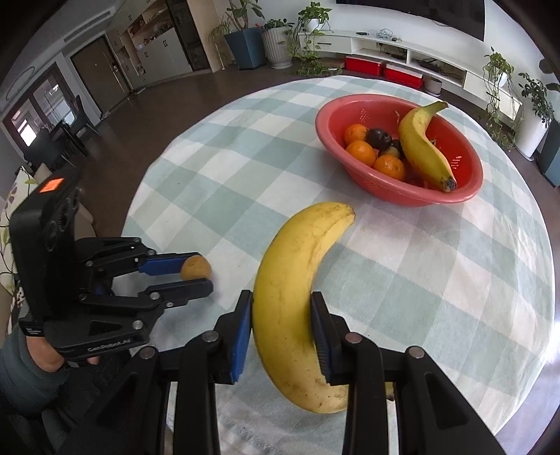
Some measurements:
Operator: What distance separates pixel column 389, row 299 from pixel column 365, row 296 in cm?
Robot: 2.2
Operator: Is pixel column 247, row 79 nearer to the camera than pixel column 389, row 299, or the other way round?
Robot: pixel column 389, row 299
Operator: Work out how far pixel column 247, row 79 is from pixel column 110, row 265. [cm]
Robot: 232.3
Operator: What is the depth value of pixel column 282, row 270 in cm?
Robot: 10.9
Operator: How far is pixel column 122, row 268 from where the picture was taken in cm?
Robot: 15.5
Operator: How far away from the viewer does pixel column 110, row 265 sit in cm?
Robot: 14.5
